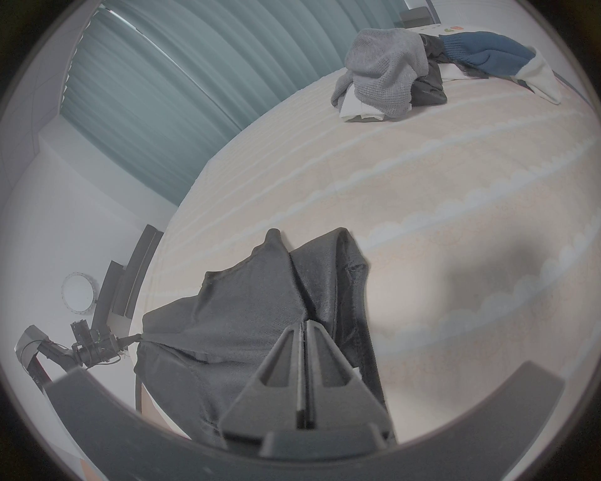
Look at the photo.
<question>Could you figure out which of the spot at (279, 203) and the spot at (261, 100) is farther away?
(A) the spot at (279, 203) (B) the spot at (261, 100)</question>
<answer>(B) the spot at (261, 100)</answer>
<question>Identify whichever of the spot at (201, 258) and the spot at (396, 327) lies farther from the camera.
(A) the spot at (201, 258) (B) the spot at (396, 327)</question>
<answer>(A) the spot at (201, 258)</answer>
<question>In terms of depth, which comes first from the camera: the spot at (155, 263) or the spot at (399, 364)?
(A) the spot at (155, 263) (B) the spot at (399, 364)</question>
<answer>(B) the spot at (399, 364)</answer>
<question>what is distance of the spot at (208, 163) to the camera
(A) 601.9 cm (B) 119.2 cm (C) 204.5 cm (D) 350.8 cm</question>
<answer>(B) 119.2 cm</answer>
